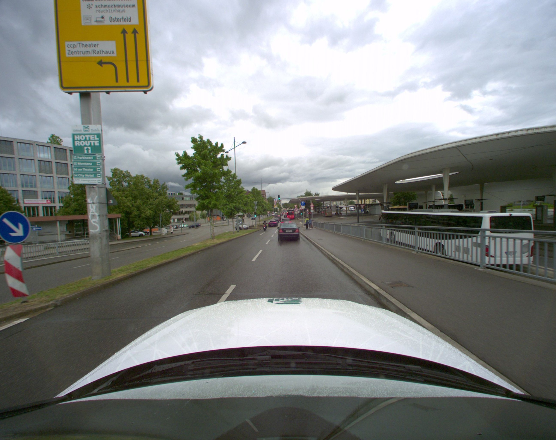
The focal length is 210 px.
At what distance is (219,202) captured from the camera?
52.8 feet

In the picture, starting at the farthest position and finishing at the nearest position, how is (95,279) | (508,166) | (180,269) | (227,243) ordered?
(508,166) > (227,243) > (180,269) > (95,279)

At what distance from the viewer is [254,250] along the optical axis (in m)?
11.0

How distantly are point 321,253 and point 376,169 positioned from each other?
1635 cm

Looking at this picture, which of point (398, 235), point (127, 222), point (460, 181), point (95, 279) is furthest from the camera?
point (127, 222)

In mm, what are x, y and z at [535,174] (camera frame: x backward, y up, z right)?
(-26175, 5533, 31934)

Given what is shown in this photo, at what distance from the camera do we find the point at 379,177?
25302 millimetres

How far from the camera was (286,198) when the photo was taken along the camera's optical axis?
3830 cm

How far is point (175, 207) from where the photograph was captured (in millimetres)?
43624

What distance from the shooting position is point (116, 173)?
3310cm

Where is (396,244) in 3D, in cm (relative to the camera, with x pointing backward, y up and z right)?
(-897, -108, 494)

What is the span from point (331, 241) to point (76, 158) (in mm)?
11477

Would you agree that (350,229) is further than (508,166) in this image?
No

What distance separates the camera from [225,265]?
23.3ft

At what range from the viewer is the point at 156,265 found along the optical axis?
6958 millimetres

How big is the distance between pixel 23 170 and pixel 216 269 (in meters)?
72.0

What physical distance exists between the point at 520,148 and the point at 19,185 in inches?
3238

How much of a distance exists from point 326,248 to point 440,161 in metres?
13.8

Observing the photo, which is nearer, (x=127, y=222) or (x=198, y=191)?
(x=198, y=191)

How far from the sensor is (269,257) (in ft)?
28.6

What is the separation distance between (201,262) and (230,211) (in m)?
17.3

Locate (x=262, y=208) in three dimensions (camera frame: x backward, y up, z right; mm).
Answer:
(-46214, 2243, -4245)

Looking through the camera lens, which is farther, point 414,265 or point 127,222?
point 127,222
